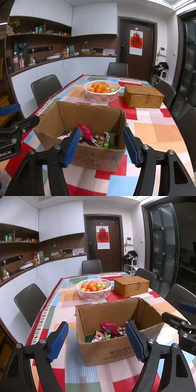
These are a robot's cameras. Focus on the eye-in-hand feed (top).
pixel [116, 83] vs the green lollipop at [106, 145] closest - The green lollipop at [106, 145].
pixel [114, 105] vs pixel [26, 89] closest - Pixel [114, 105].
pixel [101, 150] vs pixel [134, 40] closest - Pixel [101, 150].
